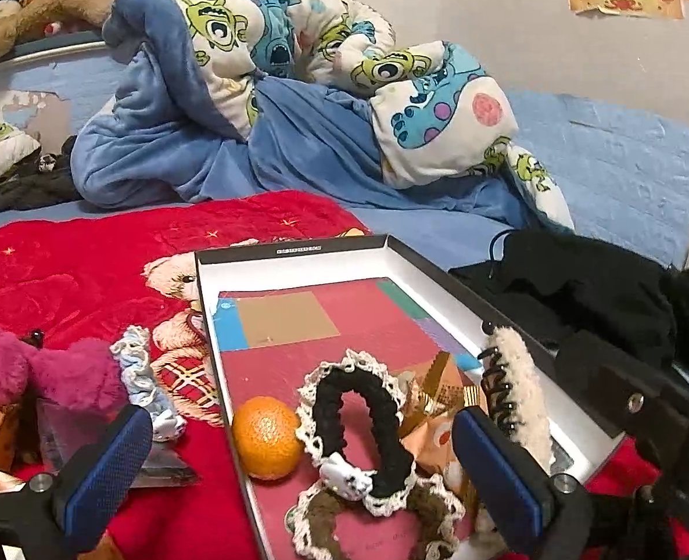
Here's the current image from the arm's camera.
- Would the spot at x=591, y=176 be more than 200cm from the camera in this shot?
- No.
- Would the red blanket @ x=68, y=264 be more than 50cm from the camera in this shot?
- No.
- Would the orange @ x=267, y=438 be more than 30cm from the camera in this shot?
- No.
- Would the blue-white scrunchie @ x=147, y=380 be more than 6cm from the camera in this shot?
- Yes.
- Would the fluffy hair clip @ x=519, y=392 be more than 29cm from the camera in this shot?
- No.
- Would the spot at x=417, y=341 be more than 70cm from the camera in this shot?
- No.
